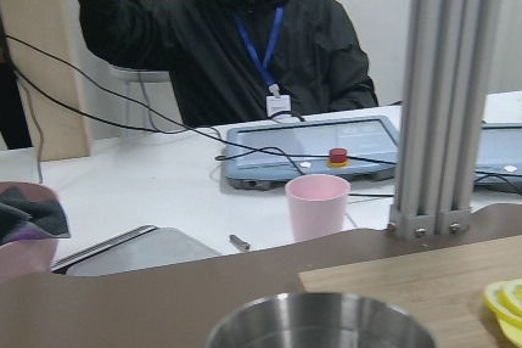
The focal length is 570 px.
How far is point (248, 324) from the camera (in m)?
0.152
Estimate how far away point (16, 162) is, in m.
1.030
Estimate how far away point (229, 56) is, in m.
1.351
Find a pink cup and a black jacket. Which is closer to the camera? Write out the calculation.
Pink cup: pixel (316, 203), depth ~ 64.3 cm
Black jacket: pixel (237, 43), depth ~ 135.1 cm
Compare the depths: 64.3 < 135.1
Closer to the camera: pink cup
